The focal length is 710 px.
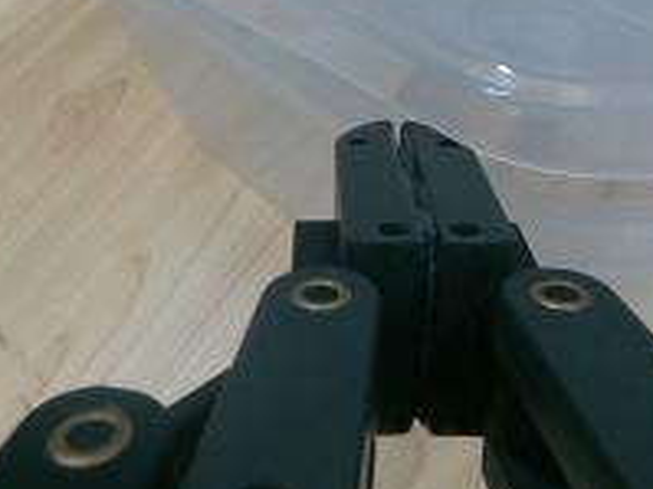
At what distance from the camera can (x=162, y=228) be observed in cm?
23.2

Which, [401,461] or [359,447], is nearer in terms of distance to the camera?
[359,447]

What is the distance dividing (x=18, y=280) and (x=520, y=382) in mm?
201

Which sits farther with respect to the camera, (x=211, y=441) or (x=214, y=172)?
(x=214, y=172)

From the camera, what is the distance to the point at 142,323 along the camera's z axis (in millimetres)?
218

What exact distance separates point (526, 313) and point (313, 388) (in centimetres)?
2.5

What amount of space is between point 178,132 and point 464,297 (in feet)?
0.597

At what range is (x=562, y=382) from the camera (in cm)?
6.4

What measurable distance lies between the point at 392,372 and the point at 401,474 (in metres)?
0.103

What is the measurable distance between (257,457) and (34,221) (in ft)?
0.693

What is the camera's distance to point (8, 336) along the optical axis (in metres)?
0.226

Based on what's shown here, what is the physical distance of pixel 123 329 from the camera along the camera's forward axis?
219 mm

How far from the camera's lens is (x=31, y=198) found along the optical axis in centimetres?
24.9

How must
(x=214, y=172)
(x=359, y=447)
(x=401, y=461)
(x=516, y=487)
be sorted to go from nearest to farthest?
(x=359, y=447)
(x=516, y=487)
(x=401, y=461)
(x=214, y=172)

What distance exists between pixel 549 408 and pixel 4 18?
299 millimetres

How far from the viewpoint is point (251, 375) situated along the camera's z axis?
0.066 metres

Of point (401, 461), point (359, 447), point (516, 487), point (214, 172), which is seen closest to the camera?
point (359, 447)

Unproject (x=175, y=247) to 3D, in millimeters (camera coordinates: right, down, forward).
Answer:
(-48, 1, 228)

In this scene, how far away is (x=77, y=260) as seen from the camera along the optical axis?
23.3 centimetres

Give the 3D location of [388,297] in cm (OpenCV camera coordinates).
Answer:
(0.8, 0.6, 8.8)

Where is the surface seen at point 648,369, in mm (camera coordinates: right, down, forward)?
(30, 11, 66)

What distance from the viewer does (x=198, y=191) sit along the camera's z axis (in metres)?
0.236

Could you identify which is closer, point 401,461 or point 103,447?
point 103,447
